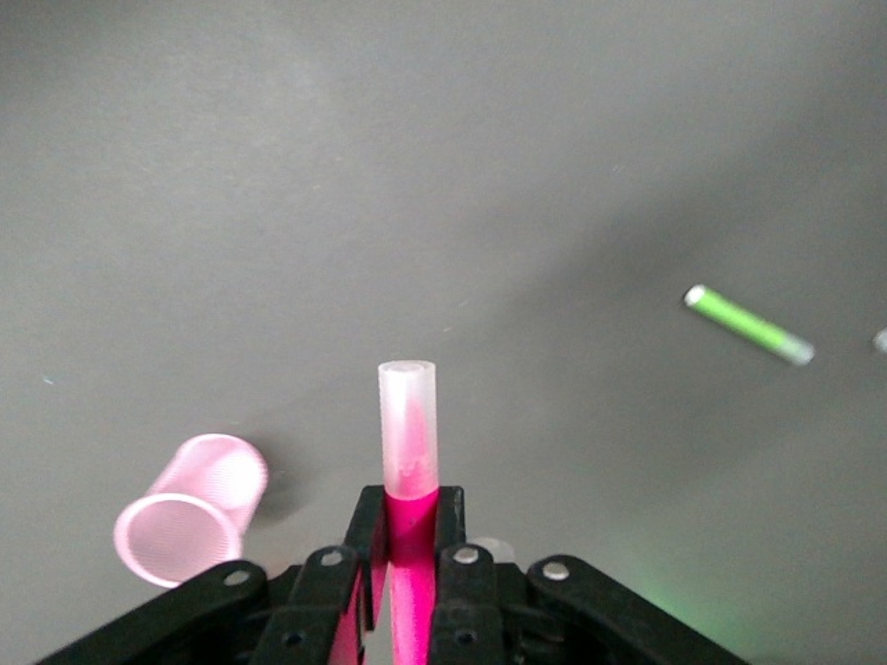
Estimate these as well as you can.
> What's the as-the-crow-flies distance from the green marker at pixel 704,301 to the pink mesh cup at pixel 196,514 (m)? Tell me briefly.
Approximately 0.480 m.
